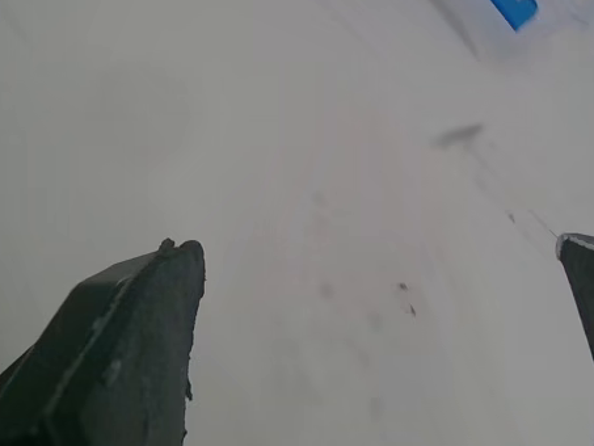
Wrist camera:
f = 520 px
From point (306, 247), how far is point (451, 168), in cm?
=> 11.2 cm
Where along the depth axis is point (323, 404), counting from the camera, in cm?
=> 16.7 cm
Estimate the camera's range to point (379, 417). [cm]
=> 17.7 cm
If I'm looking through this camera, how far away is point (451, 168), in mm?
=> 268 mm
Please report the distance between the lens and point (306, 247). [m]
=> 0.199 m
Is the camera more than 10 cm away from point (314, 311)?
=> yes
